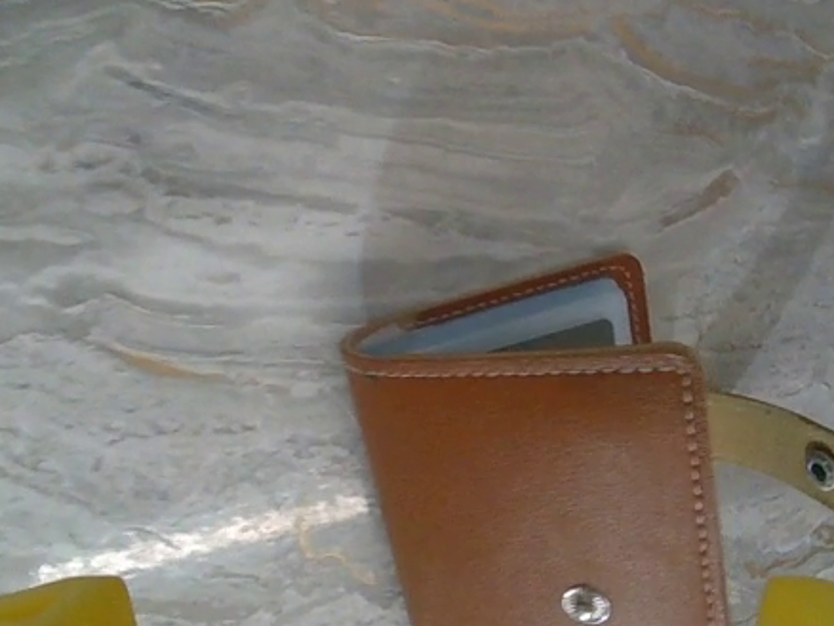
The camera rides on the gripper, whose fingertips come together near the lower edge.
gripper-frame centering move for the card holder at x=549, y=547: Right: 2.0 cm, then down: 2.7 cm
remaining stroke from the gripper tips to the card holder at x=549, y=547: 4.4 cm
